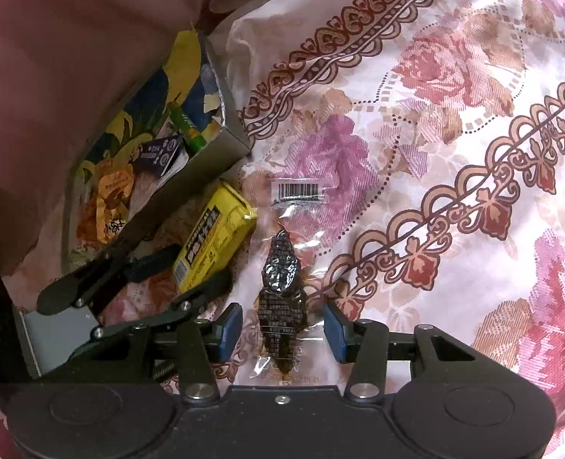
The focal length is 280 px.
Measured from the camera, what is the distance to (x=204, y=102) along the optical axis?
0.915 feet

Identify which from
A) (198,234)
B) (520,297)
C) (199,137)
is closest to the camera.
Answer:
(520,297)

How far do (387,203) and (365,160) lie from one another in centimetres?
2.9

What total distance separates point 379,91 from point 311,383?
0.666 ft

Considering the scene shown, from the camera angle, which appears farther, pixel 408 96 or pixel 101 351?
pixel 408 96

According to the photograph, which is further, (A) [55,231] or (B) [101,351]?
(A) [55,231]

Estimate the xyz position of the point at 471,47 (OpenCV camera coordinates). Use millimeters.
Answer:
(141, -138, 141)

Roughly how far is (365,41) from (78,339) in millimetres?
313

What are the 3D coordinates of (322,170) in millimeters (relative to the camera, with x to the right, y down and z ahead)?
(27, -40, 185)

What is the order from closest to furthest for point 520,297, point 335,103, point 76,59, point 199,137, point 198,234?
point 520,297 → point 335,103 → point 198,234 → point 199,137 → point 76,59

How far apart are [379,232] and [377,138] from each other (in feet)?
0.193

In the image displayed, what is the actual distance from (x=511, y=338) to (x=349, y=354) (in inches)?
3.65

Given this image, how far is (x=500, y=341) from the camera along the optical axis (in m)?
0.102

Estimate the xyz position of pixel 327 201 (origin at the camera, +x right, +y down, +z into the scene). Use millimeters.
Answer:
(28, -18, 176)

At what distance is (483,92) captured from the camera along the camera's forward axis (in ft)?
0.442

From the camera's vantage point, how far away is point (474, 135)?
0.135 meters

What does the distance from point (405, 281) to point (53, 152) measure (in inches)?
28.98

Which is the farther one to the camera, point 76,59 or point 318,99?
point 76,59

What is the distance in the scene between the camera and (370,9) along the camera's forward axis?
0.187 metres

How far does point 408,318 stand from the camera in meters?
0.132

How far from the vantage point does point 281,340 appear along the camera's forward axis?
0.433ft

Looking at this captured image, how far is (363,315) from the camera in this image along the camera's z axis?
149 millimetres

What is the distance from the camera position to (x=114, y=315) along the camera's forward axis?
0.918 ft
